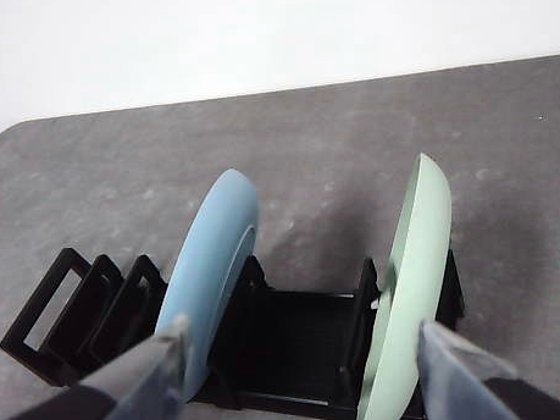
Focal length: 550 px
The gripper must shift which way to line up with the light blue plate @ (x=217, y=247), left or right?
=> Left
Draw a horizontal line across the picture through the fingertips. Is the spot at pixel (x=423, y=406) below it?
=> Yes
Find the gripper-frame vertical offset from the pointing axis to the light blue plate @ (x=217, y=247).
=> Down by 7.3 cm
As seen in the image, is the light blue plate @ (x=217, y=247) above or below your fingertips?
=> Above
